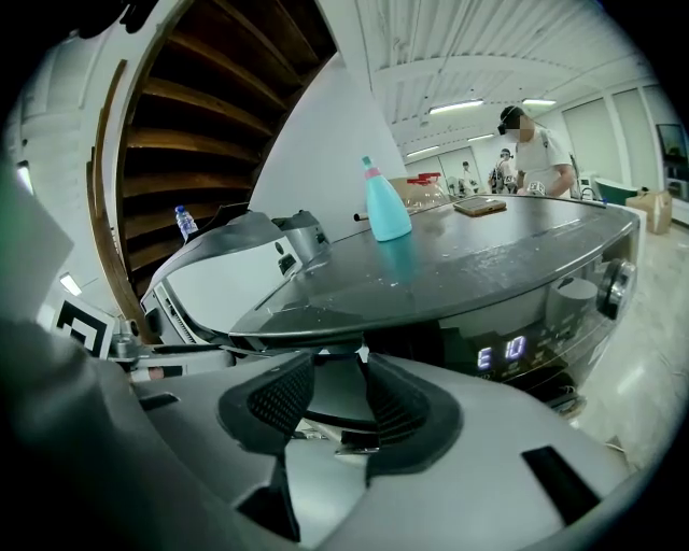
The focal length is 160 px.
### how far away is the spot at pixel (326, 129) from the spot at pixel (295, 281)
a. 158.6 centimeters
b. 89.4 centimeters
a

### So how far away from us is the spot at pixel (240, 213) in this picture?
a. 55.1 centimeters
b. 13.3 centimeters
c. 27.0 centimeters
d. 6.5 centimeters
a

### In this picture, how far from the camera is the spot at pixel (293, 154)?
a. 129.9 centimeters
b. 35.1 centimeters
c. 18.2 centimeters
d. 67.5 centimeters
a

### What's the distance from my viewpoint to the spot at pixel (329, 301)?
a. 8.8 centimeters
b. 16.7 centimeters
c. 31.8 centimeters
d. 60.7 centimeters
b

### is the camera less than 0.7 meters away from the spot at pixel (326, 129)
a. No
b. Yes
a

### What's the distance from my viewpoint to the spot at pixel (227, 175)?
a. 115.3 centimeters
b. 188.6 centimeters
a

